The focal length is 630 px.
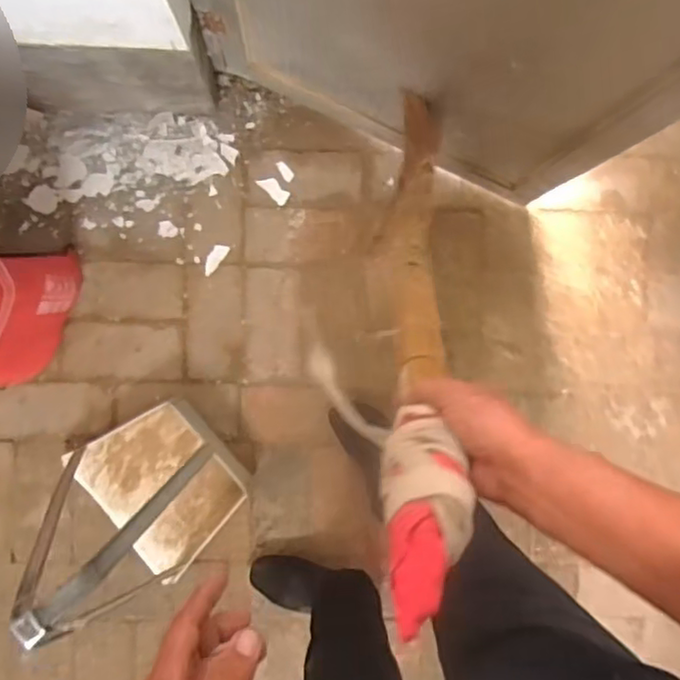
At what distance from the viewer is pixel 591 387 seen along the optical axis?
51.95 inches

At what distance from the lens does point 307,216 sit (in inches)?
50.06

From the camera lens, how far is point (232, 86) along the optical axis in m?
1.25

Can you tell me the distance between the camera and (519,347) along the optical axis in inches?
51.32

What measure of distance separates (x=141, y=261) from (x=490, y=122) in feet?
2.32

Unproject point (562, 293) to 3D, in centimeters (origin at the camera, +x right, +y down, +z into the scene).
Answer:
(46.1, -9.6, 130.9)

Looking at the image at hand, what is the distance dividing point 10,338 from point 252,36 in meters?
0.73

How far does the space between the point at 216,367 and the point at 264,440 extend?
174 millimetres

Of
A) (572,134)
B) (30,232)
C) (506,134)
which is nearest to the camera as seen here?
(572,134)

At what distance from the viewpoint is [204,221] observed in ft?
4.14

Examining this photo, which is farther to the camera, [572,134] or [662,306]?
[662,306]

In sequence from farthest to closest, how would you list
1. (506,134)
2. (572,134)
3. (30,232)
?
(30,232) > (506,134) > (572,134)

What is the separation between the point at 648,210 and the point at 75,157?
1.16m

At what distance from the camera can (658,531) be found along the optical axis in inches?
14.78

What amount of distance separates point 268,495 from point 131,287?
0.50 meters

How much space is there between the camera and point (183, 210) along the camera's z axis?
1.26 m

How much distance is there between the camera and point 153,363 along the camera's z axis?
4.111 ft

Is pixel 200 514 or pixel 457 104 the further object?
pixel 200 514

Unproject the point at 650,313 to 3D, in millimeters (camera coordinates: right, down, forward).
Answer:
(648, -55, 1318)

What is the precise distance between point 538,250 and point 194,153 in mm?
723

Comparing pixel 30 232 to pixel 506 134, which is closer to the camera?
pixel 506 134

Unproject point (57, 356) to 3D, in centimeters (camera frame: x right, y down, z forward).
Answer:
(-55.9, 3.3, 124.8)

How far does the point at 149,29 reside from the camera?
0.88 meters
